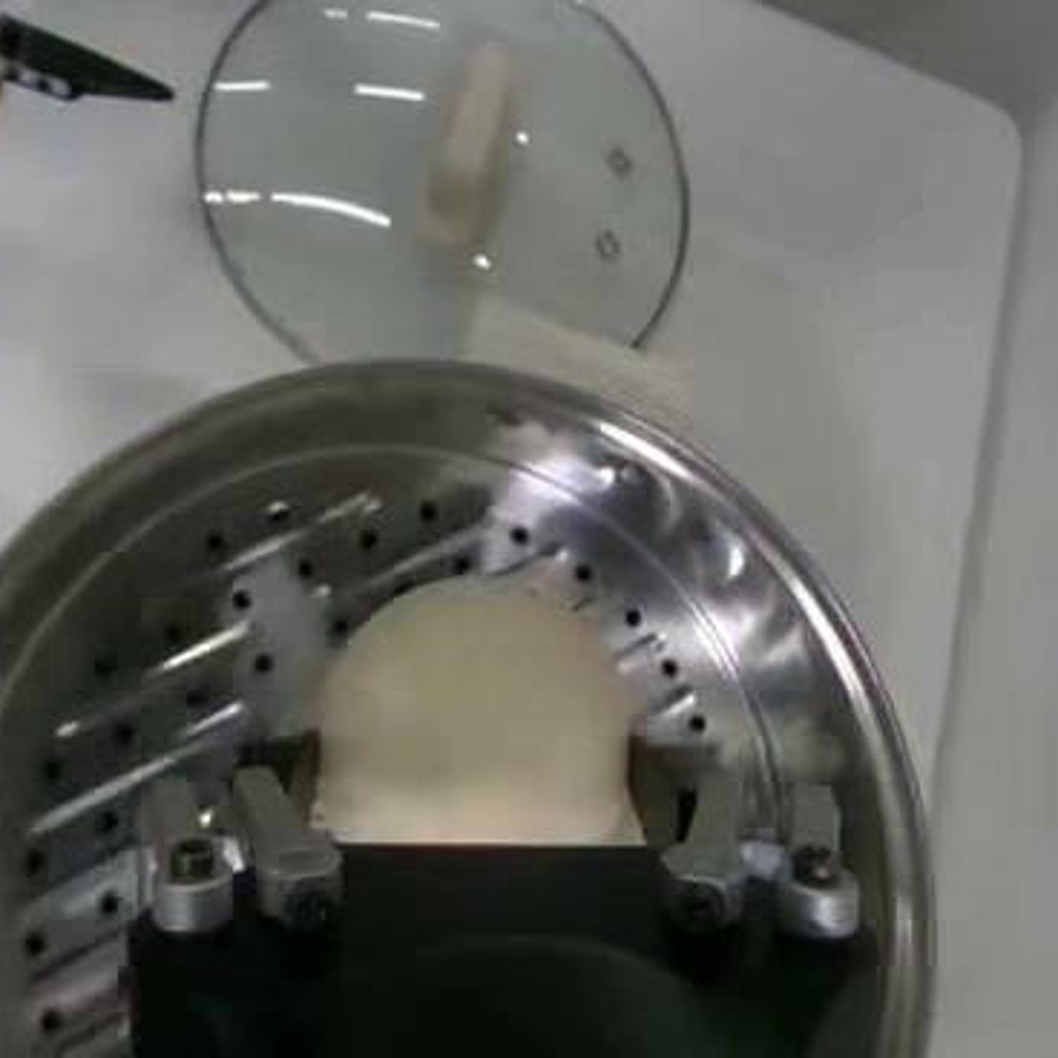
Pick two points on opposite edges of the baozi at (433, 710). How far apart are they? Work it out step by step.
True size: about 7.6 cm
Opposite edges: (317, 710), (633, 710)
Apparent size = 633 - 317 = 316 px
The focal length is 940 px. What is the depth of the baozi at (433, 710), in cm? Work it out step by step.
Distance = focal length * true size / apparent size = 940 * 7.6 / 316 = 22.6 cm
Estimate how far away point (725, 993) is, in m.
0.130
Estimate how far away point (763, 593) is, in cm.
29.2
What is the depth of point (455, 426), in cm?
32.0
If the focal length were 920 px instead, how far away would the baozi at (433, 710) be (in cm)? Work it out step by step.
Distance = focal length * true size / apparent size = 920 * 7.6 / 316 = 22.1 cm
